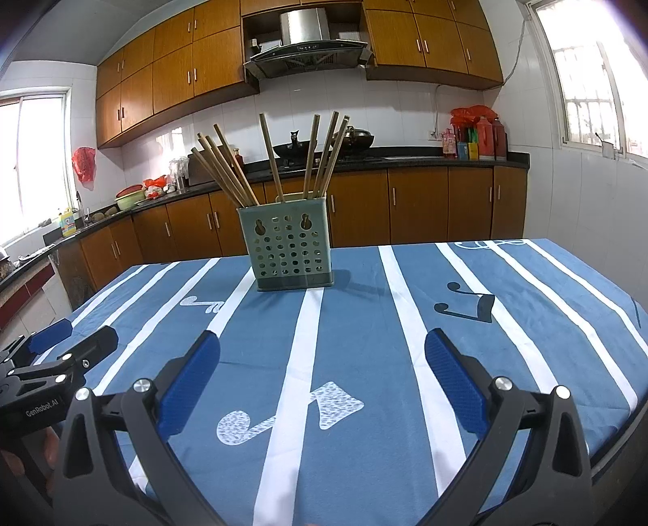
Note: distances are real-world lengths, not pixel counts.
Please determine how far apart point x=316, y=100 and point x=154, y=272 are. Round it.
approximately 1.81 m
Estimate how far from the lens point x=523, y=291 is. Round it.
approximately 0.30 m
Point x=521, y=272 to point x=123, y=314, how far? Round it.
approximately 0.76 m
Tell me the depth offset from point x=154, y=272 to point x=316, y=100. Round it.
approximately 1.16 m
Could you tell me how far apart point x=523, y=291 and point x=491, y=128 really are? Round it.
approximately 1.79 m
